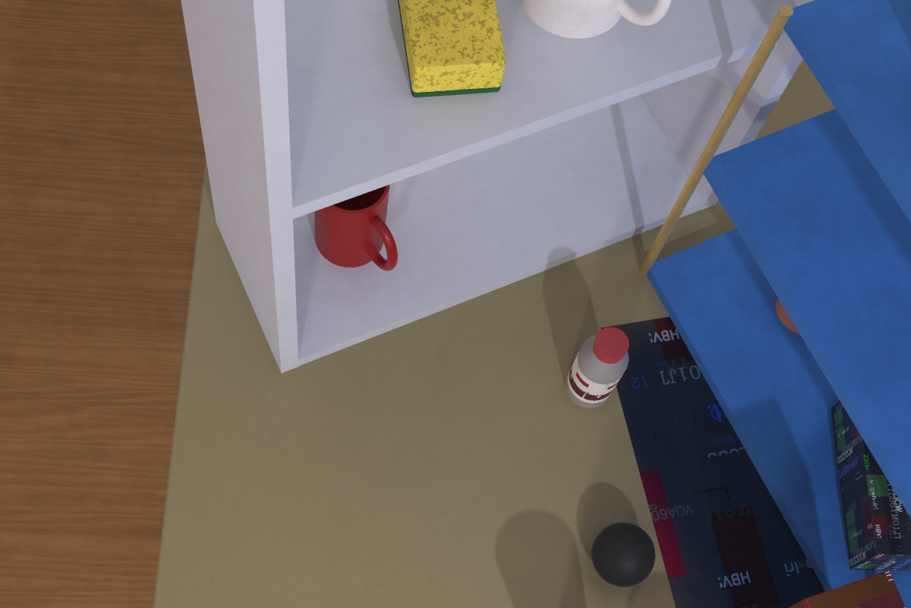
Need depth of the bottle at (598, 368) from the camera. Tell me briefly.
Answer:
Close to 1164 mm.
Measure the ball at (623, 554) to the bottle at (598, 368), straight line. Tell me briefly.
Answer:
~164 mm
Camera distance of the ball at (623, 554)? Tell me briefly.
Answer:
1135 mm.
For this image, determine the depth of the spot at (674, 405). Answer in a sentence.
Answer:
I'd say 1254 mm.
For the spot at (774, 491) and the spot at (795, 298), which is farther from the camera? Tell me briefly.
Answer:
The spot at (774, 491).
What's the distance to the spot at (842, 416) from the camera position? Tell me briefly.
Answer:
1222 mm or so.
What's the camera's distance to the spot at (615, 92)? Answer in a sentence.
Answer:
I'd estimate 1003 mm.
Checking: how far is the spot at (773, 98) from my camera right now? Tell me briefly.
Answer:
Roughly 1155 mm.
